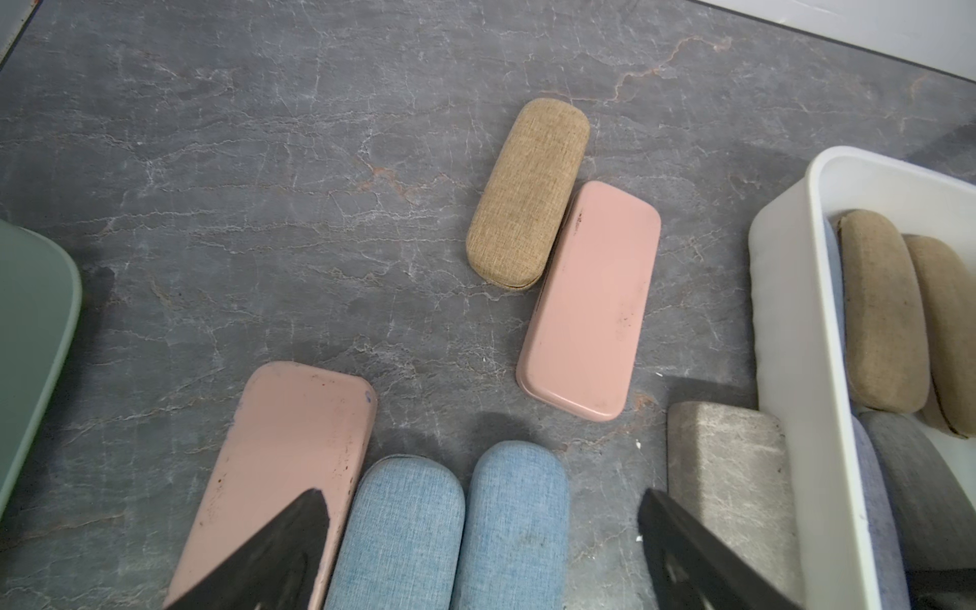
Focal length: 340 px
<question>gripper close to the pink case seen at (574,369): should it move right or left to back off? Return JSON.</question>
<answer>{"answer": "left"}</answer>
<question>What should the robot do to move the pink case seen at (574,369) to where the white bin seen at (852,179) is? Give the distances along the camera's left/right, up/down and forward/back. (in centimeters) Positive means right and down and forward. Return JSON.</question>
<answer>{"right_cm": 23.8, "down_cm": -13.4, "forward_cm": 5.6}</answer>
